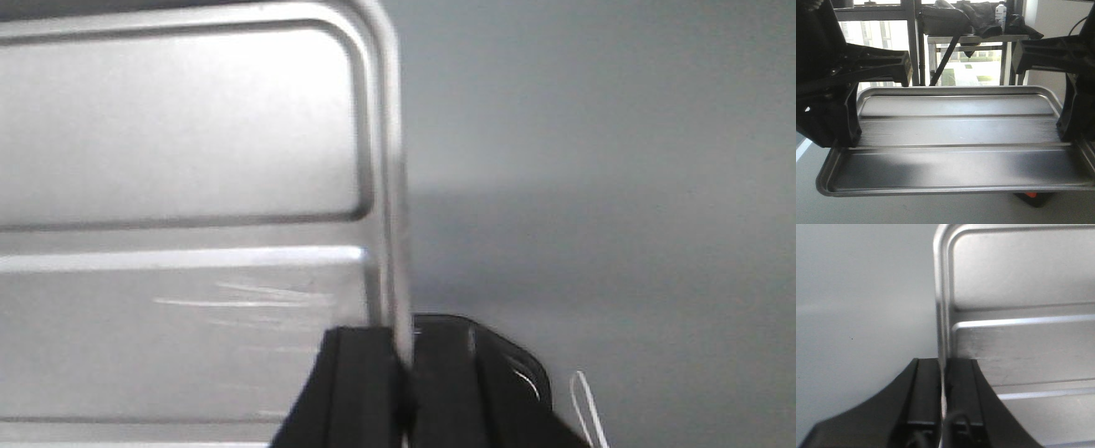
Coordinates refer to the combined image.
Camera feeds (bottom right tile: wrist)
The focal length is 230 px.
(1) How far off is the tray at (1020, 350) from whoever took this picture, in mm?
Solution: Close to 131 millimeters.
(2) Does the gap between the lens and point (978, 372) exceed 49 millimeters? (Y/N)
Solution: Y
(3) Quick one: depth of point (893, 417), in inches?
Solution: I'd estimate 2.6 inches.
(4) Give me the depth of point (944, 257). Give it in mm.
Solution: 112 millimeters from the camera.
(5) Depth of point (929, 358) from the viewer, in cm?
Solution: 11.3 centimeters from the camera.
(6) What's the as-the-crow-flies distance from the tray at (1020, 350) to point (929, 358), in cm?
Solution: I'd say 5.3 centimeters.
